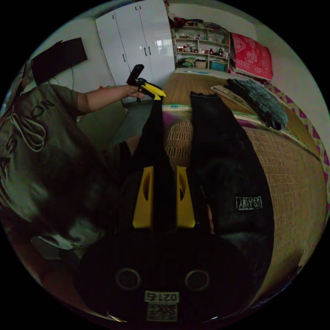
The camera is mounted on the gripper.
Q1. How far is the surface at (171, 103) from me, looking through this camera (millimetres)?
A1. Somewhere near 425 millimetres.

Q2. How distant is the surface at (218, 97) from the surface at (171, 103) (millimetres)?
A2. 281 millimetres

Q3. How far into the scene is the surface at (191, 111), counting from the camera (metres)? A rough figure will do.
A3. 0.40 metres, roughly.

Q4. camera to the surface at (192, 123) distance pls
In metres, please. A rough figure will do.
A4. Depth: 0.33 metres.

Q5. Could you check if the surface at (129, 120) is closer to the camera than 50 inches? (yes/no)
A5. No.

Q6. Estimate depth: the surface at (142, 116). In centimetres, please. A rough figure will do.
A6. It's 185 centimetres away.

